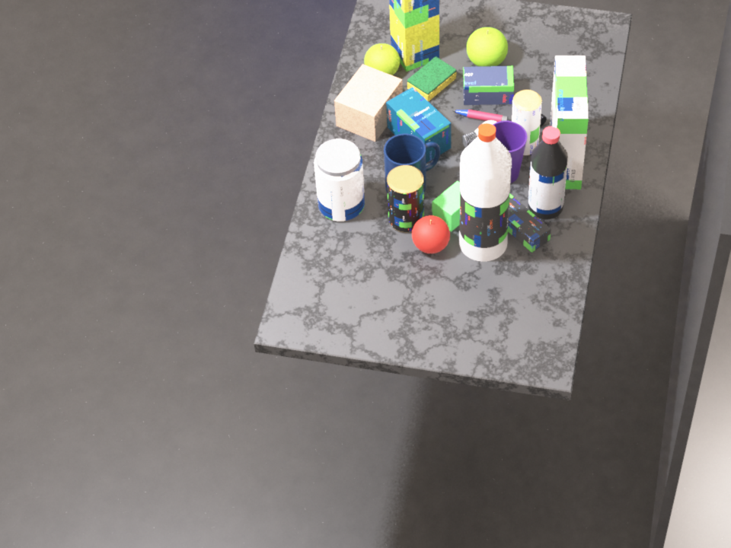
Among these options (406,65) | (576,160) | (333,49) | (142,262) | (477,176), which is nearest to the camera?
(477,176)

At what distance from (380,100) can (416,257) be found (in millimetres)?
337

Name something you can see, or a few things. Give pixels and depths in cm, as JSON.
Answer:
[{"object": "box", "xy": [366, 102], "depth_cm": 318.8}]

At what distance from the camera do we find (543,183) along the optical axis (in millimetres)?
3015

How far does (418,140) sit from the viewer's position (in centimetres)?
308.7

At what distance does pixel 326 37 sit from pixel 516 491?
55.41 inches

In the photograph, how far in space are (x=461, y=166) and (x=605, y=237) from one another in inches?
42.82

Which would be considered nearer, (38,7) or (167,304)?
(167,304)

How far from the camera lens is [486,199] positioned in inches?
114.17

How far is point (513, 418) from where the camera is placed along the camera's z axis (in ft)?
11.808

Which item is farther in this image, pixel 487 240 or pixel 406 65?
pixel 406 65

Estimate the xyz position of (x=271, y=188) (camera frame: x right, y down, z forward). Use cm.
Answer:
(-22.6, -20.6, 401.2)

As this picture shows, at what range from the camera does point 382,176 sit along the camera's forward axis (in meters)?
3.173

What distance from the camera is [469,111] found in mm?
3242

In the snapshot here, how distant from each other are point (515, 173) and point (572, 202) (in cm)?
11.8

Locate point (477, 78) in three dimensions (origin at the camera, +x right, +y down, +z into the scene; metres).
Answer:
(0.217, -0.382, 3.244)

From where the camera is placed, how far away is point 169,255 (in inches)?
153.60

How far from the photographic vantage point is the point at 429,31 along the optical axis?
3.273 meters
